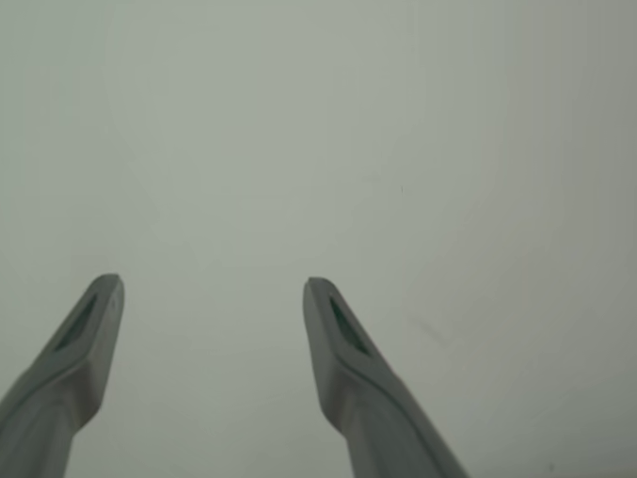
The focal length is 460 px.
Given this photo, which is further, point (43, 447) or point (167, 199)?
point (167, 199)

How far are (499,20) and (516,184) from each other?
16.7 centimetres

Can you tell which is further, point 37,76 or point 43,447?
point 37,76

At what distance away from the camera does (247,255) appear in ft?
1.830

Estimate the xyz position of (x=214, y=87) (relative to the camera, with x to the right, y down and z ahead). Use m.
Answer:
(-0.124, -0.177, 0.526)

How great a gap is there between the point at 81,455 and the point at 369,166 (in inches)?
22.89

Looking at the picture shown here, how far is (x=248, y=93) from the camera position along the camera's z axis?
0.526 metres

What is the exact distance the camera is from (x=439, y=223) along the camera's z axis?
1.790ft

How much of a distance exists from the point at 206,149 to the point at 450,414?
43.4 cm

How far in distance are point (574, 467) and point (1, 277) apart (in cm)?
78.0

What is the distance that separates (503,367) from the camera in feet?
1.874

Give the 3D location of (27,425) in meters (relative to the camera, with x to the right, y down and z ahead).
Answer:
(-0.042, 0.027, 0.058)

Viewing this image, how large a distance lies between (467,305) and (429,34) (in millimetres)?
296

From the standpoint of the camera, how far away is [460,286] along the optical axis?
0.557 m

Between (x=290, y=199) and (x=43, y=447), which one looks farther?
(x=290, y=199)

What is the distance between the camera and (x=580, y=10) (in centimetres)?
50.6

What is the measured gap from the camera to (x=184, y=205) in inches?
21.63

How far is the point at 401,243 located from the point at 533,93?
0.651 feet

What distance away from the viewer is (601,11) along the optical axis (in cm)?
50.5

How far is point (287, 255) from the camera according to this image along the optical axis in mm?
557

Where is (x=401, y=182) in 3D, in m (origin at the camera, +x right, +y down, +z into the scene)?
(0.085, -0.063, 0.539)
